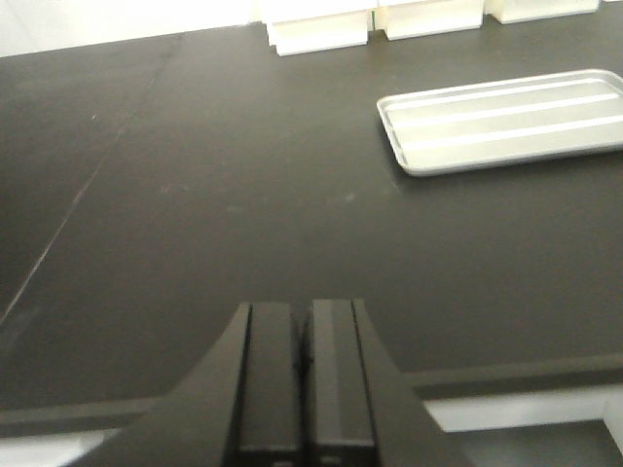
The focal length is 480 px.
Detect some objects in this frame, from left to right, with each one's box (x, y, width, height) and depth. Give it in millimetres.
- white plastic bin: [262, 0, 114, 55]; 652 mm
- silver metal tray: [377, 70, 246, 106]; 439 mm

